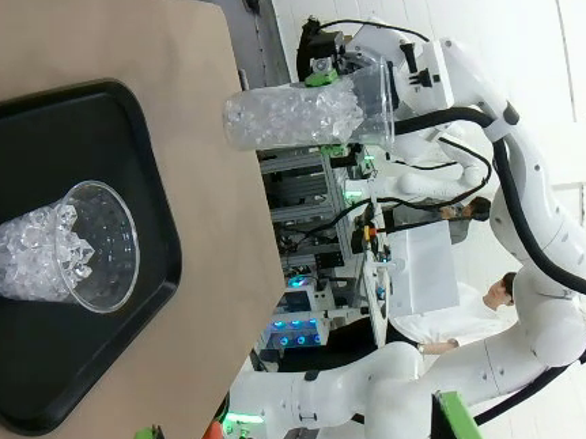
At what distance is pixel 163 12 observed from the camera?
0.664 meters

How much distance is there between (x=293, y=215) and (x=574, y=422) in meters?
2.457

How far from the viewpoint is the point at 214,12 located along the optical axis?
2.751 feet

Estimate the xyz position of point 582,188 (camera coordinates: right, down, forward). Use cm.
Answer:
(260.9, -35.0, 391.6)

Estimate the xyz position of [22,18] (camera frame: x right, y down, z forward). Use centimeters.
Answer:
(-25.5, -19.9, 39.3)

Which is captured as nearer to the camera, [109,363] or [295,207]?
[109,363]

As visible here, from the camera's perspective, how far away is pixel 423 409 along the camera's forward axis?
77.4 cm

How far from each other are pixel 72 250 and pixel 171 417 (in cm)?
30.9

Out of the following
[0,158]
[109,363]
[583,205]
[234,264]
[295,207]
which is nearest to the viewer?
[0,158]

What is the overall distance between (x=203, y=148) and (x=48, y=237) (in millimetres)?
468

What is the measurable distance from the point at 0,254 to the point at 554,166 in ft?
14.636

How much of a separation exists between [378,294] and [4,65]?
2.698 meters

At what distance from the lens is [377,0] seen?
388.6cm

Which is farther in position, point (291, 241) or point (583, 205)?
point (583, 205)

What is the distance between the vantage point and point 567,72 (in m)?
3.648

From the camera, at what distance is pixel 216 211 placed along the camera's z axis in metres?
0.776

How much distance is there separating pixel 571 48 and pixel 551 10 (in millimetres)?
368

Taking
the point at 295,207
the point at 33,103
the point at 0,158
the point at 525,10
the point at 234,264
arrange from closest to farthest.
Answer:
the point at 0,158
the point at 33,103
the point at 234,264
the point at 295,207
the point at 525,10

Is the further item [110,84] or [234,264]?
[234,264]

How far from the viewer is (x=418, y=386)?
2.629ft

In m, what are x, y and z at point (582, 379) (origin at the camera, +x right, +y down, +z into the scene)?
(2.294, 1.204, 3.249)

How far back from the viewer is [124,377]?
0.490 meters

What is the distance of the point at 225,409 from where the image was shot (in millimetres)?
898
